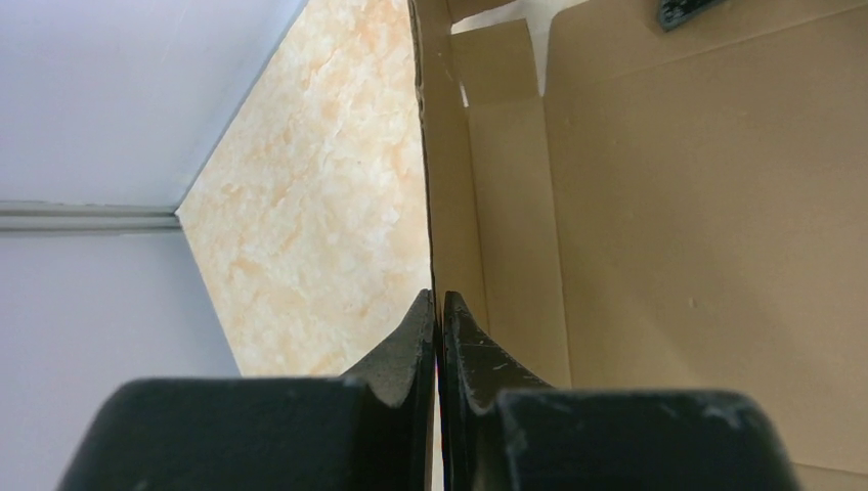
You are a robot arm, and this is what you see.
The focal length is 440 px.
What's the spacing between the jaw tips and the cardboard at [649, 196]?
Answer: 20.6 centimetres
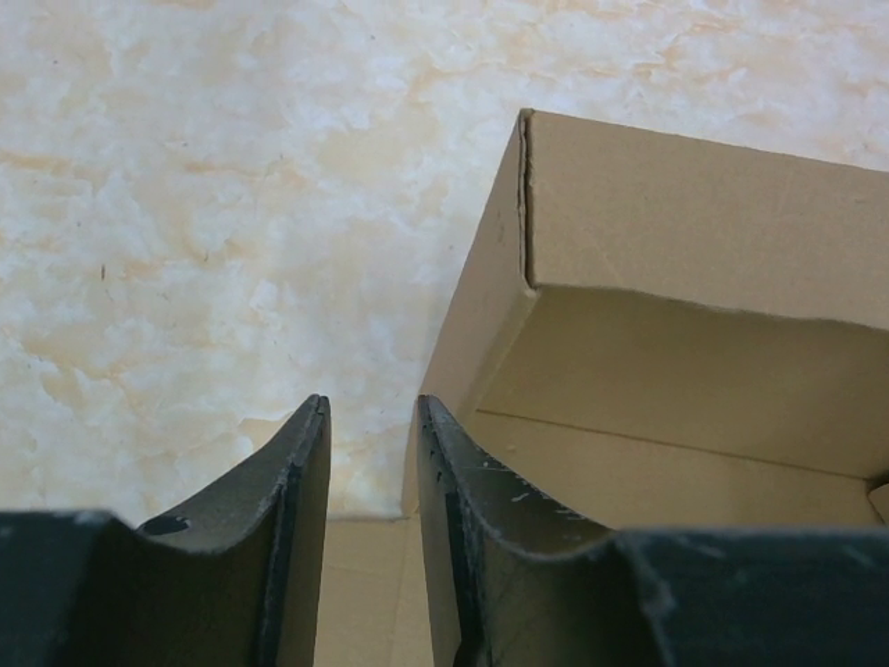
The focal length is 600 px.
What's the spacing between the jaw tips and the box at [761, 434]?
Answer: 21.5 centimetres
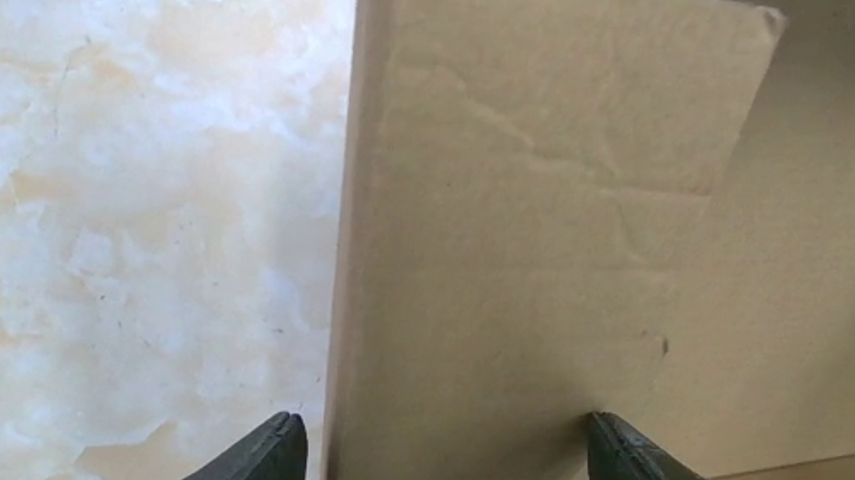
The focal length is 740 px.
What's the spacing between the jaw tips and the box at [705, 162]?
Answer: 7.1 centimetres
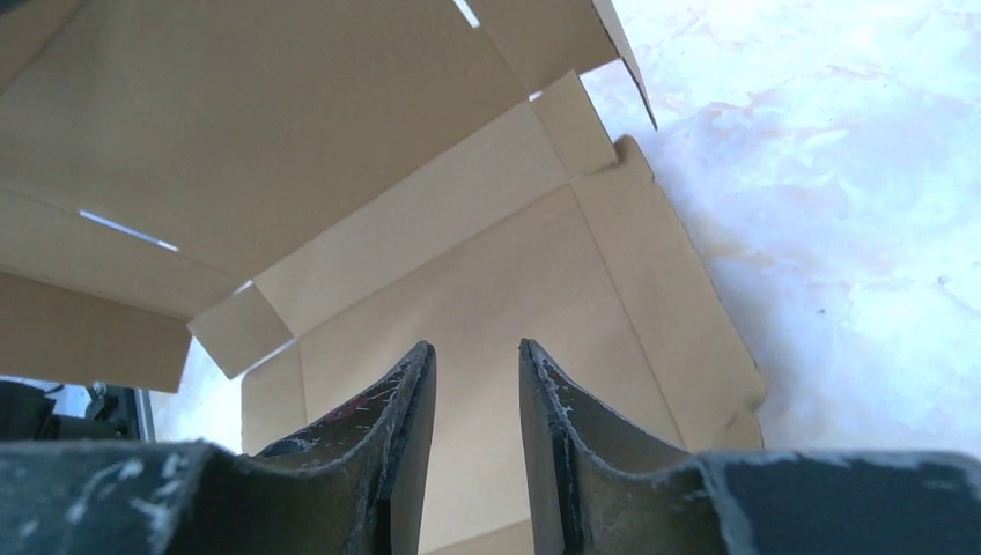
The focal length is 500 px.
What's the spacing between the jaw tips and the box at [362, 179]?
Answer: 22.7 centimetres
